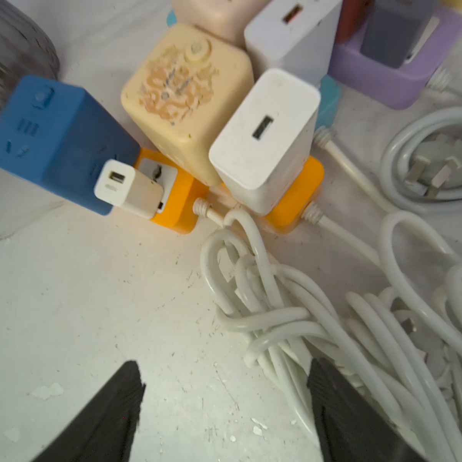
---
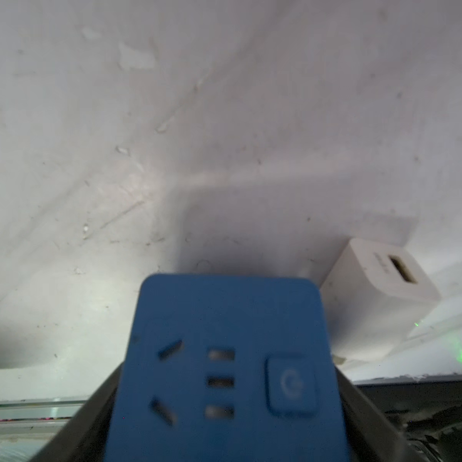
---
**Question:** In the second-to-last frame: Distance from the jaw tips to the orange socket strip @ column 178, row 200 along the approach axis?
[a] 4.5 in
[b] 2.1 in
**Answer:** [a] 4.5 in

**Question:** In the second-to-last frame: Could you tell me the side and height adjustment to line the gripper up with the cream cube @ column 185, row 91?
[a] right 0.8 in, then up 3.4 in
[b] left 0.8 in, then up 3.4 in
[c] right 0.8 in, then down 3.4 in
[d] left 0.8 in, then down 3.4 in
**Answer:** [b] left 0.8 in, then up 3.4 in

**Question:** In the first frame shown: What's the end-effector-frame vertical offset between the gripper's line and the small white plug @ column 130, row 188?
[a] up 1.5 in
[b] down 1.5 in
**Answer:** [a] up 1.5 in

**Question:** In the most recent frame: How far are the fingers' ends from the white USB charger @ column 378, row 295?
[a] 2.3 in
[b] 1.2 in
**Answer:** [a] 2.3 in

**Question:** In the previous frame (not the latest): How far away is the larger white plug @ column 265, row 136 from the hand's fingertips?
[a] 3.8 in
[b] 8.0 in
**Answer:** [a] 3.8 in

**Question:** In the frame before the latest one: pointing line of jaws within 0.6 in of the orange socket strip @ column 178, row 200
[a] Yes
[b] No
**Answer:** [b] No

